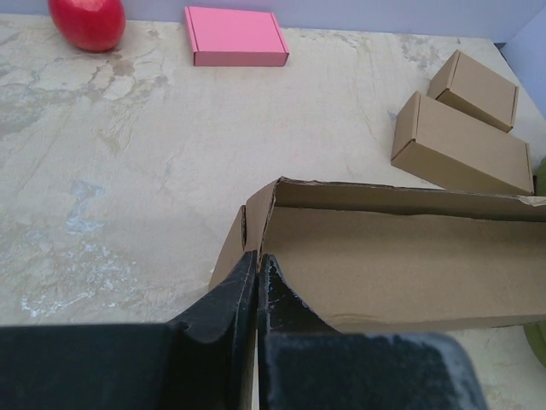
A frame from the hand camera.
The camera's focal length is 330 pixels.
Question: Suppose someone nudged the red ball farther from the gripper. In the camera's view, would it shift right or left?
Options: left | right
Answer: left

Question: Hand placement for shoving the red ball away from the gripper: right or left side of it, from the camera's view?
Options: right | left
Answer: right

